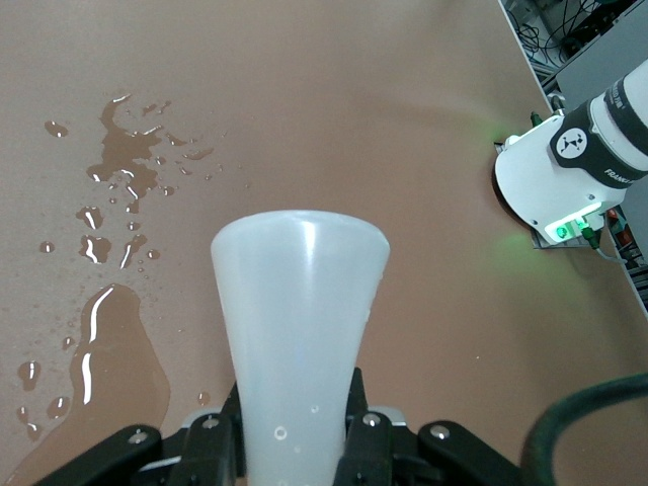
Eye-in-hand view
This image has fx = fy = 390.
depth to the sauce at 301,335 (mm) = 120
pixel 469,82 to the sauce at 301,335 straight line (mm) = 675
pixel 100,108 to pixel 156,471 depth separation (mm) = 274
distance camera to pixel 382,94 (mm) = 559
depth reading for pixel 469,82 (mm) = 667
